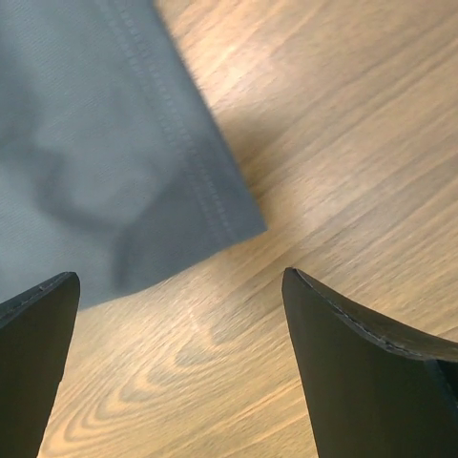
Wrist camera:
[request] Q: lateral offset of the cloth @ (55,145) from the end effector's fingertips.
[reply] Left 5.9cm.
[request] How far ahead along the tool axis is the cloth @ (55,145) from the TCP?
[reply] 6.3cm.
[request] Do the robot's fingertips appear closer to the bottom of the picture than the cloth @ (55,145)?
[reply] Yes.
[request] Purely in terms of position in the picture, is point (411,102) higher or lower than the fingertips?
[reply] Higher.
